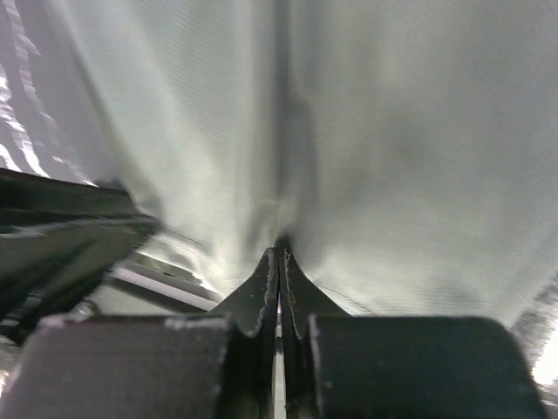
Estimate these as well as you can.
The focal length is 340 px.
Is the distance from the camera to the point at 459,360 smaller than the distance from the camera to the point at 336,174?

Yes

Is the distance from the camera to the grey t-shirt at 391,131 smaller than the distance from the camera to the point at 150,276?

Yes

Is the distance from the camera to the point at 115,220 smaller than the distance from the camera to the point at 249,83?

No

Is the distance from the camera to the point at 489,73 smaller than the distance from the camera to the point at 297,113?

Yes

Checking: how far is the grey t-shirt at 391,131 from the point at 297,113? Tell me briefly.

They're about 0.034 m apart.

